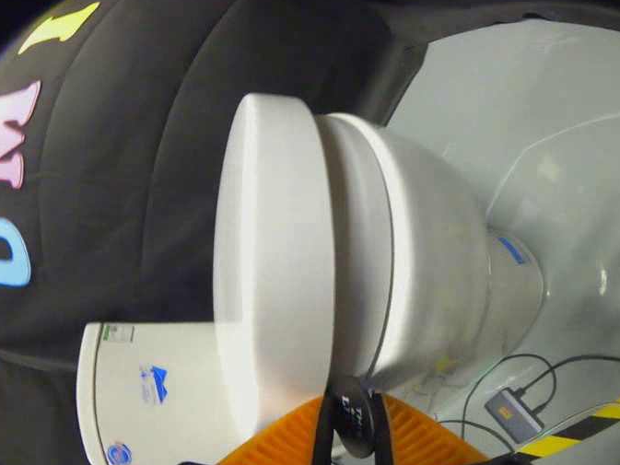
Work out how far the surface at (551, 142) is from the camera's viewpoint. I need it in cm. No need to be exact.
approximately 32 cm

what depth is the tank @ (153, 399) at
I need it in cm. No need to be exact.
approximately 36 cm

Determine the distance from the surface at (170, 226) to the tank @ (153, 399). I need it in cm. No need to be exact.
approximately 54 cm

I want the depth gap: how far behind the surface at (437, 57) is the surface at (170, 226)? I need it in cm. No need to be exact.
approximately 18 cm

distance camera the surface at (579, 273)
I need it in cm. No need to be exact.
approximately 25 cm

Work out whether the surface at (584, 122) or the surface at (426, 118) is the more distant one.
the surface at (426, 118)

